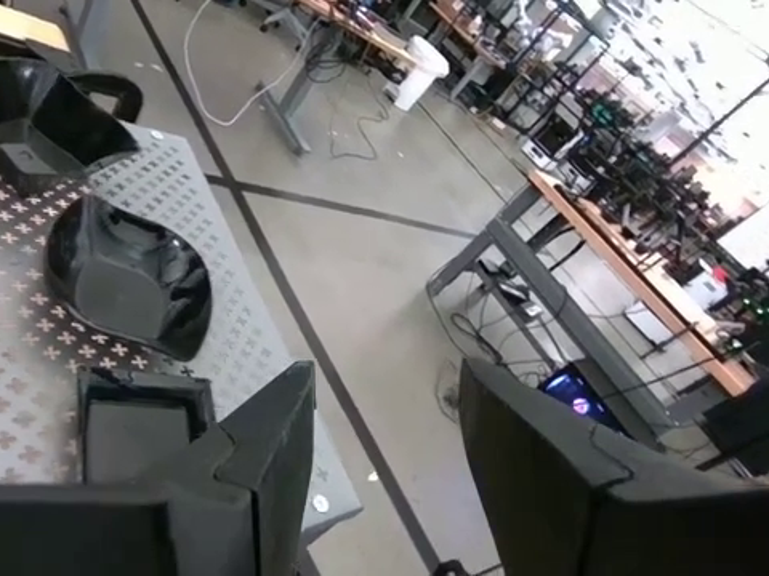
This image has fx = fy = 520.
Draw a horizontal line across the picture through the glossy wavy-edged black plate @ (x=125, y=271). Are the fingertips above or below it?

below

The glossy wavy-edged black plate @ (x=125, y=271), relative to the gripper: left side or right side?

left

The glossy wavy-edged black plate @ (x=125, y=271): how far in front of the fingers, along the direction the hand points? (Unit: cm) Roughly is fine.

16

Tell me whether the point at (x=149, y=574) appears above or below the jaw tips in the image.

below

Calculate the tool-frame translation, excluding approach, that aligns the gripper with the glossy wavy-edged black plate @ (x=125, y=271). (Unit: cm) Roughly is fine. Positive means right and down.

-12, 3

